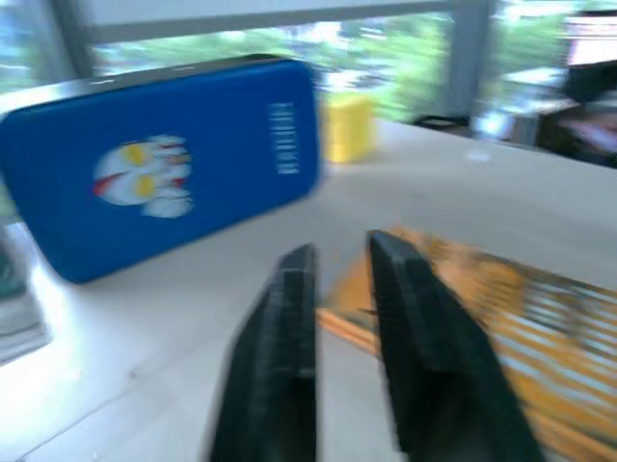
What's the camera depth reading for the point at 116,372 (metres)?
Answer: Approximately 0.280 m
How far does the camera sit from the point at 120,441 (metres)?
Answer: Approximately 0.233 m
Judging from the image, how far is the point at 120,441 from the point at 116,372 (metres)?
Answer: Approximately 0.060 m
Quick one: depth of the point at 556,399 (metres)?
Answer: Approximately 0.219 m
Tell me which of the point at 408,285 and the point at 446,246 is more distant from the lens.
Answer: The point at 446,246
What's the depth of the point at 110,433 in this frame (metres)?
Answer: Approximately 0.237 m
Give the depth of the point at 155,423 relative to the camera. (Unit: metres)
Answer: Approximately 0.242 m
